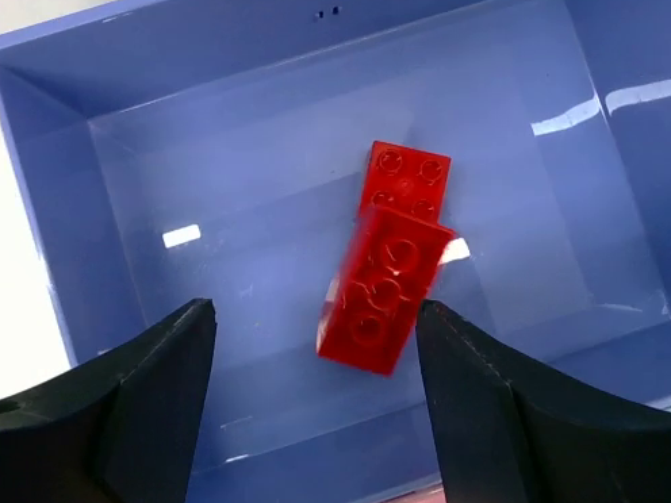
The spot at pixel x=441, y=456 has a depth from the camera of 12.4 centimetres.
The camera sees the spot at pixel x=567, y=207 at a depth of 23.2 centimetres.
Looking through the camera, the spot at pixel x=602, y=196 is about 23.3 centimetres away.
